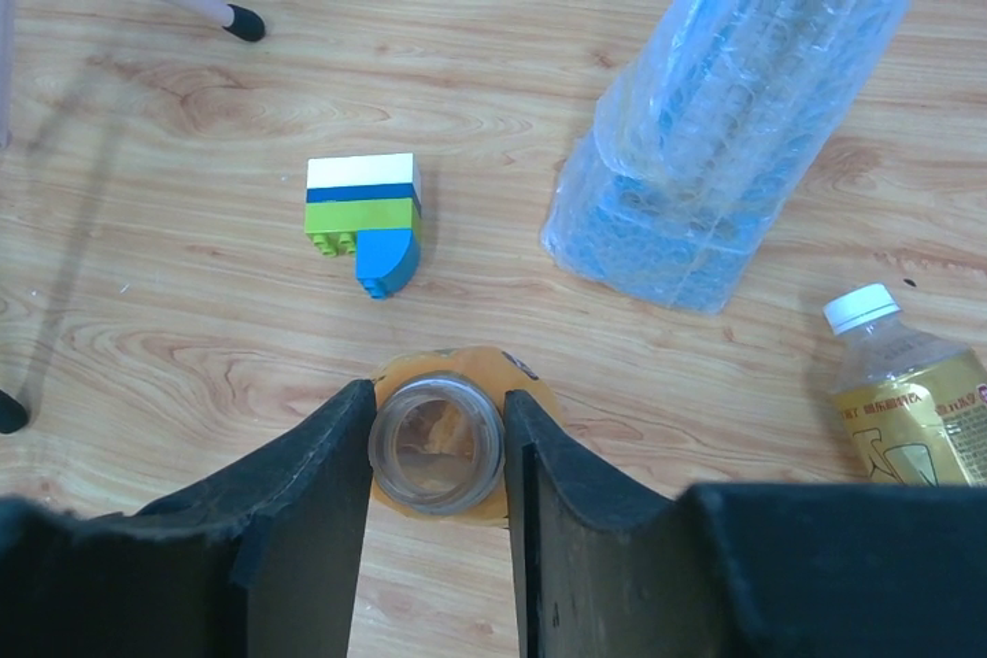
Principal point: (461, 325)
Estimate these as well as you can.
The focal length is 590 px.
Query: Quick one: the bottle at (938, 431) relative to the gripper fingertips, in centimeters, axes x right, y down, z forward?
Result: [21.6, 2.9, 10.8]
